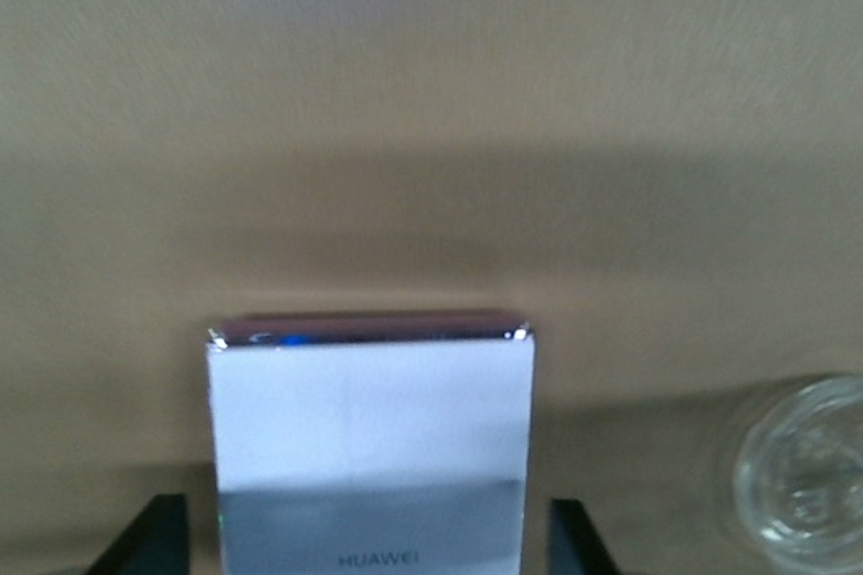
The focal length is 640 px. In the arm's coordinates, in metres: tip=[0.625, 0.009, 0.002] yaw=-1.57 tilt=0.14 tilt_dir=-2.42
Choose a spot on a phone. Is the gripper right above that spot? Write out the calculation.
Phone: at (370, 480)
Where the gripper would land: (375, 516)
Gap right in the image ≈ -0.001 m
Gap up in the image ≈ 0.017 m
Image right, in the arm's axes = (cos(yaw), sin(yaw)) = (cos(-1.57), sin(-1.57)) = (0.001, -1.000)
Image up, in the arm's axes = (-sin(yaw), cos(yaw)) = (1.000, 0.001)
Move = gap right × image right + gap up × image up = -0.001 × (0.001, -1.000) + 0.017 × (1.000, 0.001) = (0.017, 0.001) m
Goal = tip + move = (0.625, 0.009) + (0.017, 0.001) = (0.642, 0.010) m
Length of the move = √(0.017² + 0.001²) = 0.017 m
Lined up (within 0.02 m)? 0.017 < 0.02, so yes
